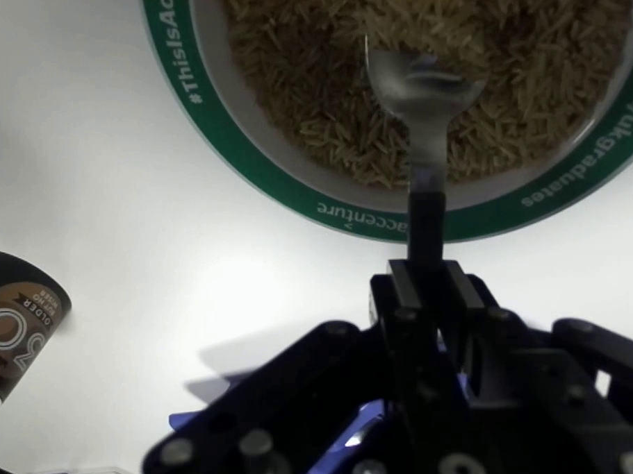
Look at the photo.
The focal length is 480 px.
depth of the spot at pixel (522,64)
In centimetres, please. Around 14.0 centimetres
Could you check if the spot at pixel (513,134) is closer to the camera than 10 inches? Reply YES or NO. YES
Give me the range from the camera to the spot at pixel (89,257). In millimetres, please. Around 357 millimetres
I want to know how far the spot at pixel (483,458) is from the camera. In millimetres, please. Around 72 millimetres
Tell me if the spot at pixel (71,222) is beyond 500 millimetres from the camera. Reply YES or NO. NO
